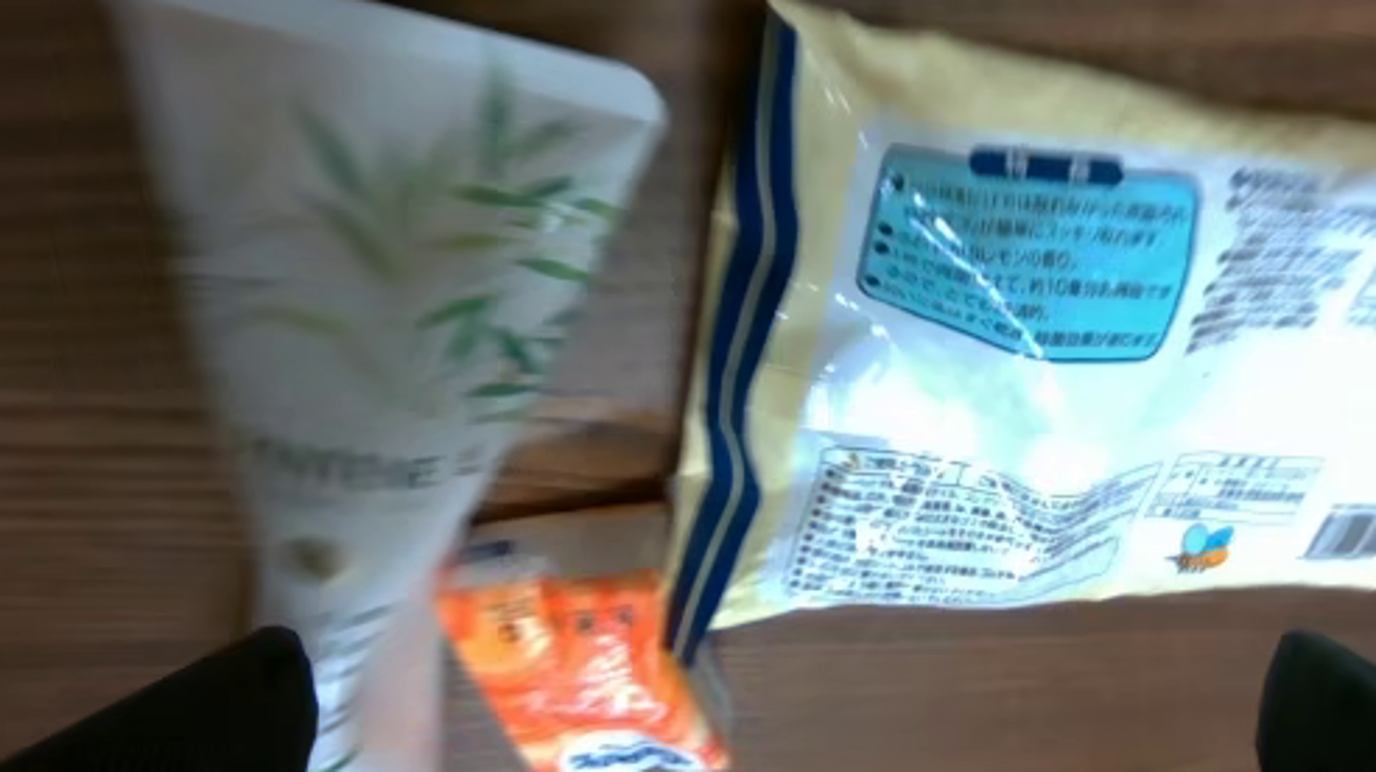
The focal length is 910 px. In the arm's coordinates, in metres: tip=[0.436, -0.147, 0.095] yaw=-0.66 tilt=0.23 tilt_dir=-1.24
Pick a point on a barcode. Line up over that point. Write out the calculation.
Barcode: at (1371, 535)
Spot straight below the gripper: (665, 247)
Error right in the image ≈ 0.170 m
Error up in the image ≈ -0.079 m
Image right, in the arm's axes = (cos(yaw), sin(yaw)) = (cos(-0.66), sin(-0.66)) = (0.790, -0.613)
Image up, in the arm's axes = (-sin(yaw), cos(yaw)) = (0.613, 0.790)
Move = error right * image right + error up * image up = 0.170 * (0.790, -0.613) + (-0.079) * (0.613, 0.790) = (0.086, -0.167) m
Goal = tip + move = (0.436, -0.147) + (0.086, -0.167) = (0.522, -0.314) m
Distance to move = sqrt(0.086^2 + (-0.167)^2) = 0.188 m
Lined up already (within 0.02 m)? 0.188 >= 0.02, so no
